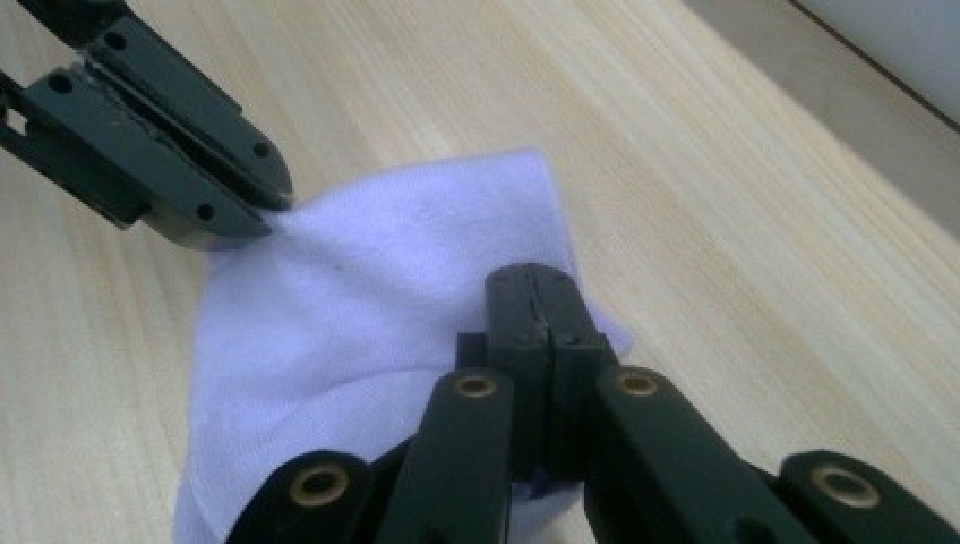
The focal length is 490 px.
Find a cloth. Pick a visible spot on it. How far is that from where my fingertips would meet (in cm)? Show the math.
Where the fingertips would meet: at (518, 300), depth ≈ 11.2 cm
Cloth: at (340, 300), depth ≈ 10.0 cm
Forward = object depth - fingertip depth = 10.0 - 11.2 = -1.2 cm
Right of the fingertips ≈ -3.7 cm
Down from the fingertips ≈ -0.1 cm
Total distance = √(forward² + right² + down²) = √((-1.2)² + (-3.7)² + (-0.1)²) = 3.9 cm
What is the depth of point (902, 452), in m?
0.111
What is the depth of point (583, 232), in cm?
13.2
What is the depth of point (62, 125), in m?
0.073
